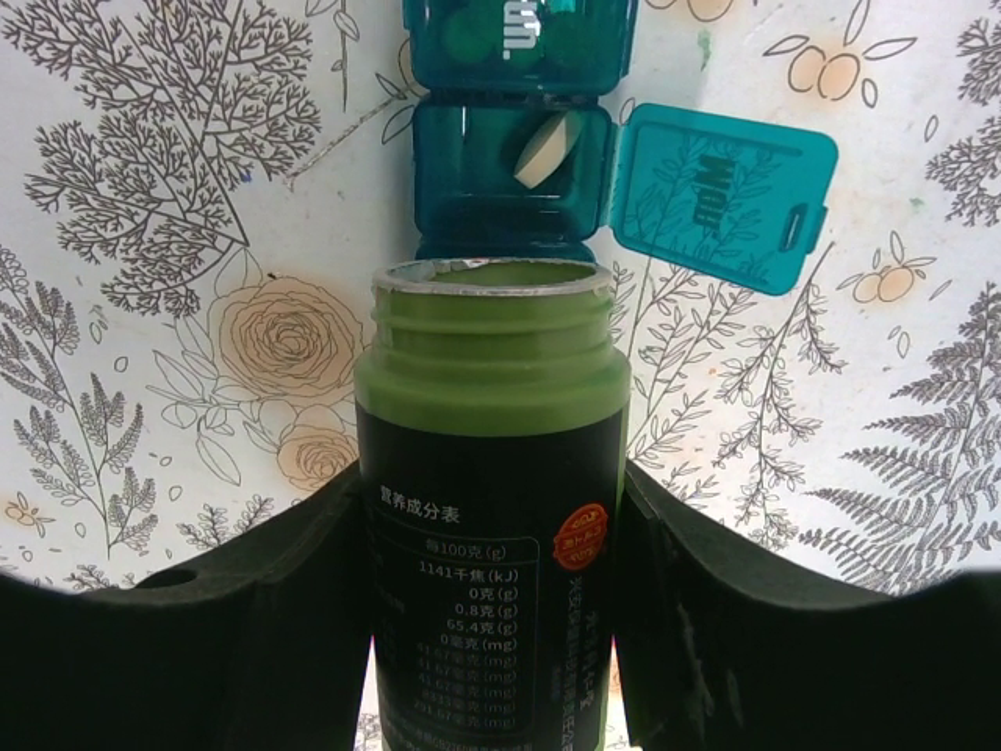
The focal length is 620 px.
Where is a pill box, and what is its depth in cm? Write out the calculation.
Position in the image: (568, 47)
Opposite edges: (412, 48), (631, 48)
Size in the image = 631 - 412 = 219 px
Real size ≈ 3.9 cm
Distance from the camera = focal length · real size / size in the image = 620 · 3.9 / 219 = 11.0 cm
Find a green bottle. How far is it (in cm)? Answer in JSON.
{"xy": [491, 379], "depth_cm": 9.0}
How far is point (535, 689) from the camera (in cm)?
10.5
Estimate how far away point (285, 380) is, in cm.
17.0
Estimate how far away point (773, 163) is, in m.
0.102
